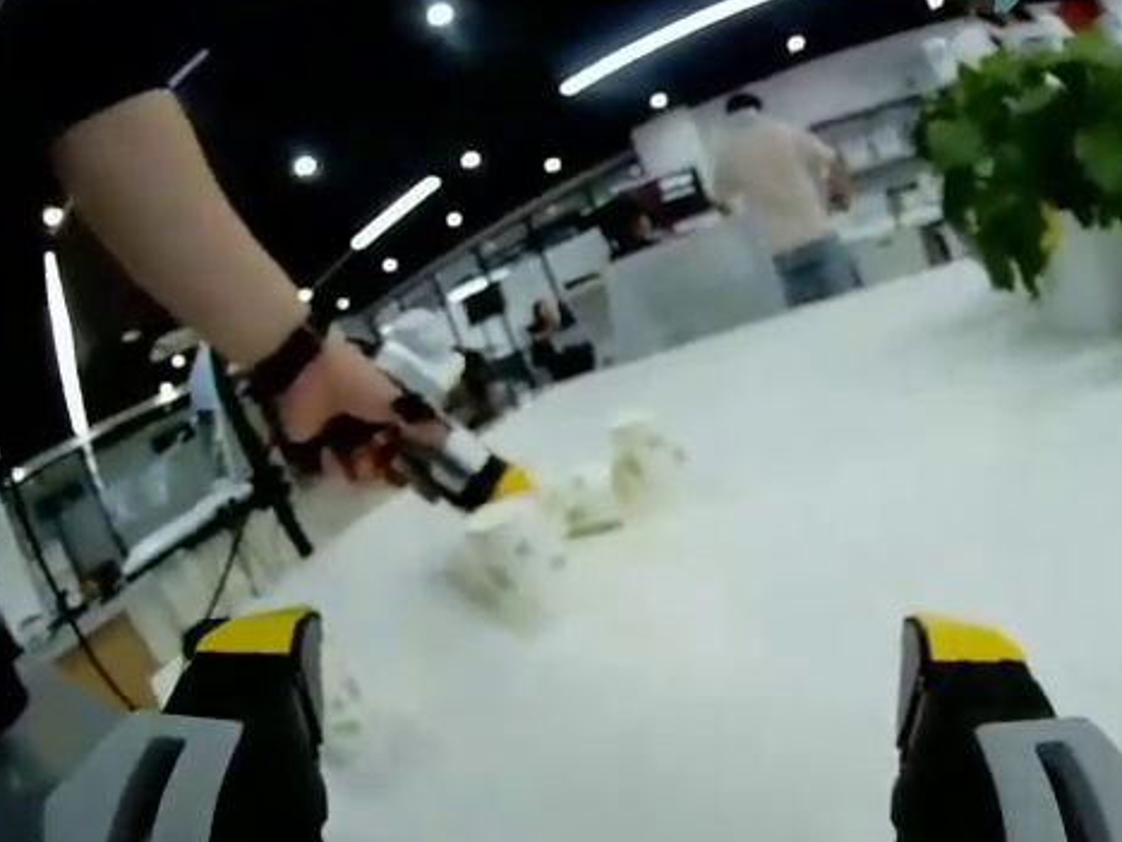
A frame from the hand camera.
Question: Benchmarked against the light shirt seen at [768, 166], is the cup seen at [646, 459] farther or closer from the viewer's standpoint?
Answer: closer

Question: Is the cup seen at [646, 459] less than 14 cm wide from edge to edge?
Answer: yep

Question: For moving the cup seen at [646, 459] to the light shirt seen at [768, 166], state the direction in the image: up or down.
Answer: up

